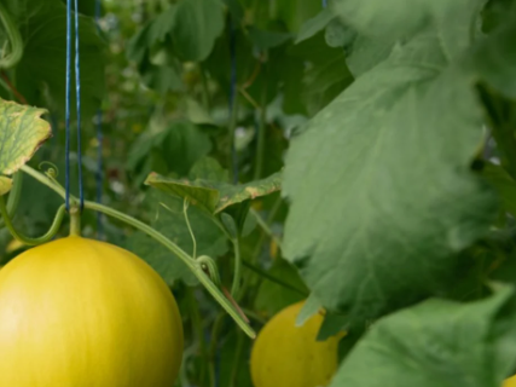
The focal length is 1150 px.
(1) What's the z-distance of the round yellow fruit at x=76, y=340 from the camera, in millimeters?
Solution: Estimated at 811mm.
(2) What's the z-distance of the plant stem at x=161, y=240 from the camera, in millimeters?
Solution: Estimated at 858mm.
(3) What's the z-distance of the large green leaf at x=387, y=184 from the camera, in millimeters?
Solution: Estimated at 636mm.
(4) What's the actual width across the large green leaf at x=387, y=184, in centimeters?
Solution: Close to 16.3cm.
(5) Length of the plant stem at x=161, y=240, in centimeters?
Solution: That's around 20.8cm.
